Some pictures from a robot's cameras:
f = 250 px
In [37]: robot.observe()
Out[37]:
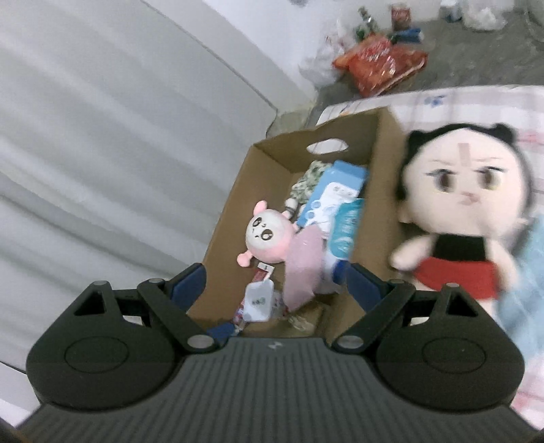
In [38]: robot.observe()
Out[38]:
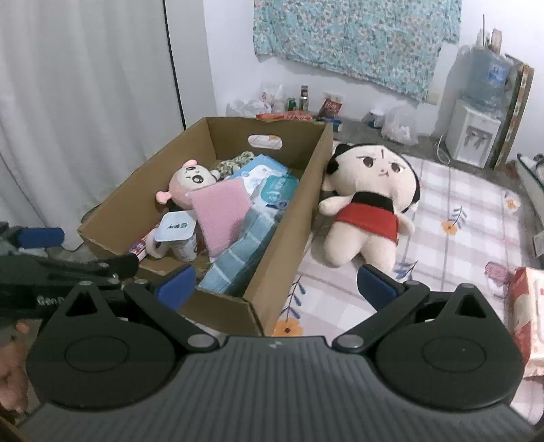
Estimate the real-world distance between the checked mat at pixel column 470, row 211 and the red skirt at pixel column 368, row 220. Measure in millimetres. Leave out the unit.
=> 289
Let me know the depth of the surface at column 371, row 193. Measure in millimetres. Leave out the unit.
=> 350
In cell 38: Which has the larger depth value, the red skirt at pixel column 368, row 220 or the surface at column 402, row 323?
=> red skirt at pixel column 368, row 220
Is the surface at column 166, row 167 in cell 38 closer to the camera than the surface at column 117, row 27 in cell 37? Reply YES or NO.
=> YES
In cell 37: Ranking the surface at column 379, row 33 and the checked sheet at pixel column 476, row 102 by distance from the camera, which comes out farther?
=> surface at column 379, row 33
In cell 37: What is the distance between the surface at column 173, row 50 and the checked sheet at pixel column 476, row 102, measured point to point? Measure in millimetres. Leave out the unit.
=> 1337
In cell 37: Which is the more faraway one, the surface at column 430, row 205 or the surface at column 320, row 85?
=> surface at column 320, row 85
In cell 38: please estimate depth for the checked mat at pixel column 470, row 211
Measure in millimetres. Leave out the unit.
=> 420
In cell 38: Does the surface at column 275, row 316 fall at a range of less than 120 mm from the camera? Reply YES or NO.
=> NO
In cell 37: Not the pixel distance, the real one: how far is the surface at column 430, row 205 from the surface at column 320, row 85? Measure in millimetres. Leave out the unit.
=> 1344
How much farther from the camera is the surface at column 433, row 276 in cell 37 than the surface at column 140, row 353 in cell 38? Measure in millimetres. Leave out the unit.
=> 170
